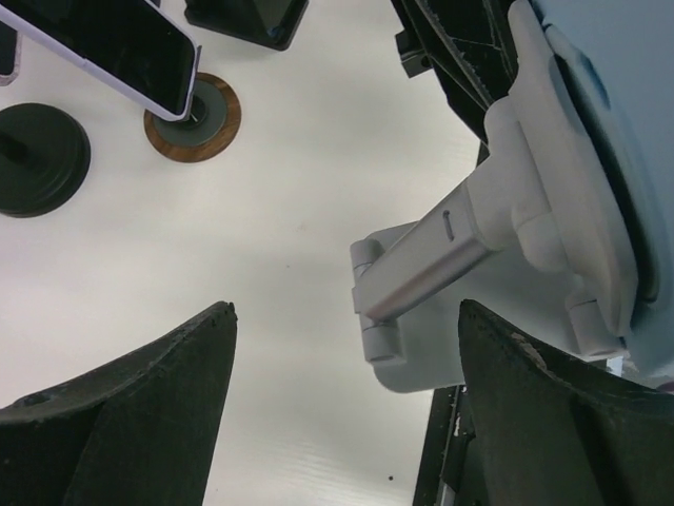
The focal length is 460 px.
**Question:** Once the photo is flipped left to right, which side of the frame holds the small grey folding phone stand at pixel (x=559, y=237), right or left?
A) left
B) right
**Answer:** A

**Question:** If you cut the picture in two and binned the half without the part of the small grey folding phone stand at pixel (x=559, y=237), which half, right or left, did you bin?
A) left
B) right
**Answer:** A

